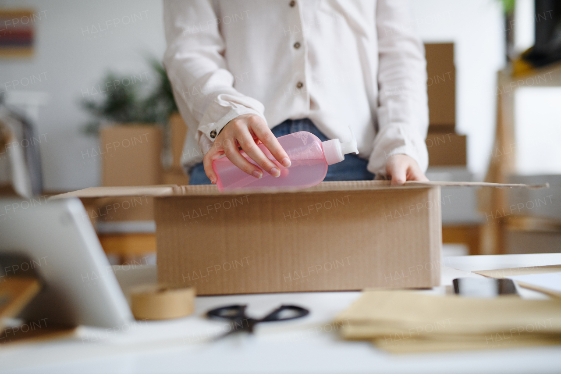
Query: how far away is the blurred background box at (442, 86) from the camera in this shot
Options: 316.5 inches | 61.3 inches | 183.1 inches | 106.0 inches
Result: 61.3 inches
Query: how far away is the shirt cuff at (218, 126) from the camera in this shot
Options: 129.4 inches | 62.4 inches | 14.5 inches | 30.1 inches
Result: 30.1 inches
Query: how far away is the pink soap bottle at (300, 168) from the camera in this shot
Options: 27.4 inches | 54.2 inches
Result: 27.4 inches
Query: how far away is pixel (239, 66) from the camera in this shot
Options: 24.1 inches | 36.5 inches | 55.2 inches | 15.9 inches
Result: 36.5 inches
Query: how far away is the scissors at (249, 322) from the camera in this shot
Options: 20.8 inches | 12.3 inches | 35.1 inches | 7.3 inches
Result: 20.8 inches
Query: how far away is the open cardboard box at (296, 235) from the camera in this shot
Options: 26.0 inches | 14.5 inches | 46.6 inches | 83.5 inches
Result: 26.0 inches
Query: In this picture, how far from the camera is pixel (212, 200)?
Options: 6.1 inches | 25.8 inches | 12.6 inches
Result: 25.8 inches
